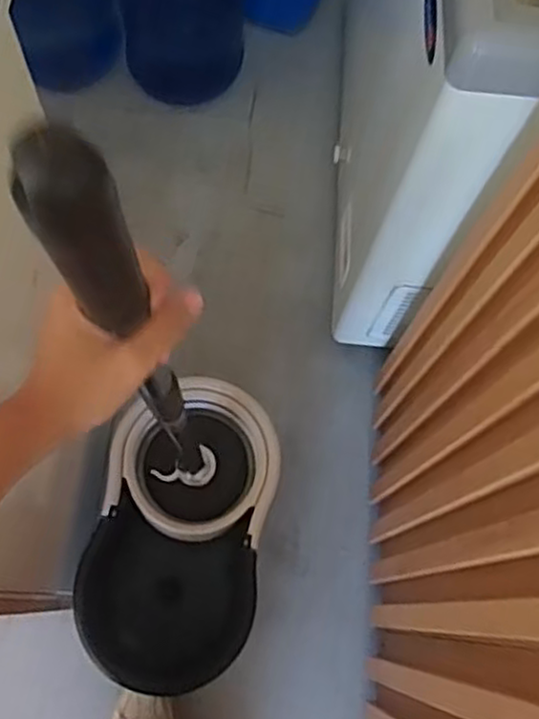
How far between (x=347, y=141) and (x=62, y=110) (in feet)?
1.867

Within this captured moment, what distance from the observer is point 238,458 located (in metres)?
1.168

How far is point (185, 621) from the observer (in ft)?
3.978

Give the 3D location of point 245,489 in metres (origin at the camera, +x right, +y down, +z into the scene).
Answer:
(-0.041, 0.202, 1.147)

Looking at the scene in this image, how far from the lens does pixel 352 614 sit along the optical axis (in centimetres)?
128.6

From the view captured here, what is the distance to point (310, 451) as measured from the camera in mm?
1358

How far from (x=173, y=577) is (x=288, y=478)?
0.267 m

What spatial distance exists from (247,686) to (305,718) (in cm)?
10.6

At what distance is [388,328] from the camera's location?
4.174 ft

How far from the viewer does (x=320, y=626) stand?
1.279m

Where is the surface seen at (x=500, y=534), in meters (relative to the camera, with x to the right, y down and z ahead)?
(0.212, 0.161, 0.696)

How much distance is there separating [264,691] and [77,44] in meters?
1.232

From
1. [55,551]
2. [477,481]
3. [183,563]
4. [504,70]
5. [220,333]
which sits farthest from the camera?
[220,333]

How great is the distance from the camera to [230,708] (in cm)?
122.0

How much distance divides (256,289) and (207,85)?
473 mm

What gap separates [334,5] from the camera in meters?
1.671

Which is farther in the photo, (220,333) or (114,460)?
(220,333)

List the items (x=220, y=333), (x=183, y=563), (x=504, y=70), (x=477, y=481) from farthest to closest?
(x=220, y=333), (x=183, y=563), (x=477, y=481), (x=504, y=70)

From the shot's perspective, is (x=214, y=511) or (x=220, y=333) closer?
(x=214, y=511)

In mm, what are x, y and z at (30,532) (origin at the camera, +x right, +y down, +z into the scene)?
(-363, 259, 1083)

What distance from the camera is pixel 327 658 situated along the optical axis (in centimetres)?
126.7

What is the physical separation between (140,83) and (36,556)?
1.013 m

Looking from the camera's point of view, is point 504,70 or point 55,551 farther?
point 55,551
